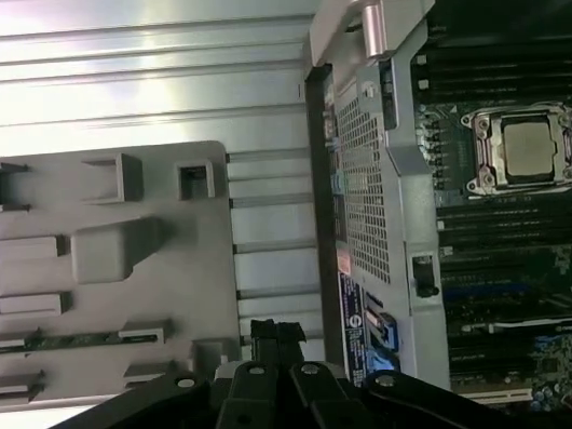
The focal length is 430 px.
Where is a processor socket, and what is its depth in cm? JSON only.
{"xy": [525, 144], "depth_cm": 35.4}
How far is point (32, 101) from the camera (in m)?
0.373
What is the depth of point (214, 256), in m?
0.365
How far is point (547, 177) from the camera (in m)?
0.356
